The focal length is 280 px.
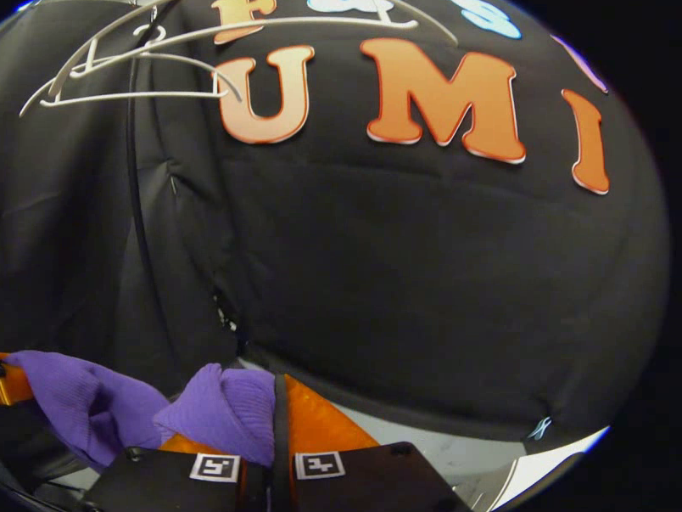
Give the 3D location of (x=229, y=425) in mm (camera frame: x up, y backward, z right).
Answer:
(-74, -78, -37)

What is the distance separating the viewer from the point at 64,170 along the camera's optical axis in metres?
0.434

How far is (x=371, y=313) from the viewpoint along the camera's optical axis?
0.789 m

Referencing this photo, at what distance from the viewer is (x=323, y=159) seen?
25.68 inches

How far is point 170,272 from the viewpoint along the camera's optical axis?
85.7 cm

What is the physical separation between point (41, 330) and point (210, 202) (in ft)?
2.649

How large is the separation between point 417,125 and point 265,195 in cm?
48.1

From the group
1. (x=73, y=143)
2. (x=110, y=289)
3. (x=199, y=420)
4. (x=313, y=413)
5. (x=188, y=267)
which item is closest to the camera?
(x=199, y=420)

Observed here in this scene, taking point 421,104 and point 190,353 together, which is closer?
point 421,104

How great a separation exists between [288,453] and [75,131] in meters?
0.975

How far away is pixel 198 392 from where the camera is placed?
0.304ft

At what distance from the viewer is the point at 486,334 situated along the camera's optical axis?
675 millimetres

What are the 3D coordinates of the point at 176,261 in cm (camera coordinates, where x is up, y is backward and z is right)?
(-1.9, -87.9, -60.7)

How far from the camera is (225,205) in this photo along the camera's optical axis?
34.26 inches

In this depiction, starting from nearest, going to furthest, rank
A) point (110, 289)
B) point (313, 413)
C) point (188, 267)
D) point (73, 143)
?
point (313, 413), point (73, 143), point (110, 289), point (188, 267)

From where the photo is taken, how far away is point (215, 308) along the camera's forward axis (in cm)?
106.7

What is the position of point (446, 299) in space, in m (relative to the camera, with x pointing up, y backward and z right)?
(-0.125, -0.686, 0.291)

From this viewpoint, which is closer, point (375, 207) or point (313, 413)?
point (313, 413)

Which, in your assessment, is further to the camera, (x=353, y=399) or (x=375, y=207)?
(x=353, y=399)

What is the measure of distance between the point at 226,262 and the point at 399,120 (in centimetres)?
82.0

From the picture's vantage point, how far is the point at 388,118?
554 millimetres

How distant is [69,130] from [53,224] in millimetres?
345

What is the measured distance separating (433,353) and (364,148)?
67.8 cm
